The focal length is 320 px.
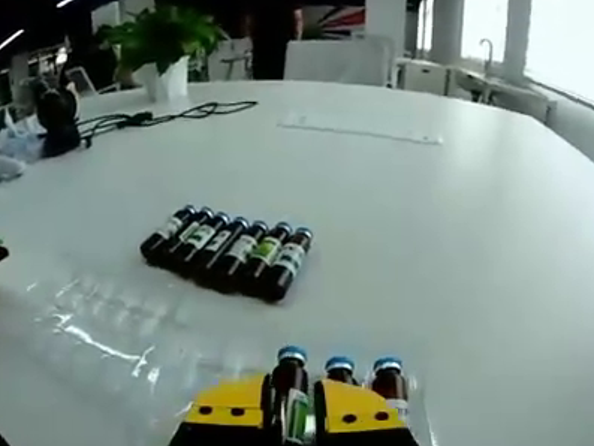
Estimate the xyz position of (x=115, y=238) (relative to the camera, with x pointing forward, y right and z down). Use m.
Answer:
(0.269, -0.175, 0.015)

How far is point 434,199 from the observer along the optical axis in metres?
0.326

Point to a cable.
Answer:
(163, 114)

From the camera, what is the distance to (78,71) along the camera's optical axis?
2403mm

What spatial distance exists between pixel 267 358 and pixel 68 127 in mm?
627

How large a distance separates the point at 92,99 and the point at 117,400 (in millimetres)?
1471

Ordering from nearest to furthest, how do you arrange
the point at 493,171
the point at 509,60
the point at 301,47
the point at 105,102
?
1. the point at 493,171
2. the point at 105,102
3. the point at 301,47
4. the point at 509,60

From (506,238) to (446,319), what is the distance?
0.455 feet

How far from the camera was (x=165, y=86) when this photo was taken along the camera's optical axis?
33.57 inches

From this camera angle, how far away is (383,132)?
0.534 meters

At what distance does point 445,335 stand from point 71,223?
37.5 cm

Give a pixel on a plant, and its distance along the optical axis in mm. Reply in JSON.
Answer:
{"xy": [153, 41], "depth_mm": 719}

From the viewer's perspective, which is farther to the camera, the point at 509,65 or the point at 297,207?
the point at 509,65

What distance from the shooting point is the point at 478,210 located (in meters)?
0.309

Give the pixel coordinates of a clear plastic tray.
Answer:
(112,316)

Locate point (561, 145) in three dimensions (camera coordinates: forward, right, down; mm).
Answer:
(596, 699, -206)

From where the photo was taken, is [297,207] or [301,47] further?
[301,47]

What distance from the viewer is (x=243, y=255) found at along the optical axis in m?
0.225

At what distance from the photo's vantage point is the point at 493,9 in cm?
229.4

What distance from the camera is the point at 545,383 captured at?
0.433 feet
